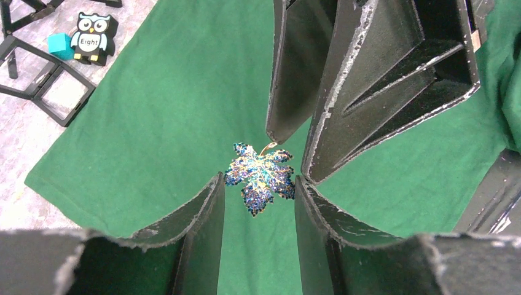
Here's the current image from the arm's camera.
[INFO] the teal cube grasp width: 0.028 m
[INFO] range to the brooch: 0.148 m
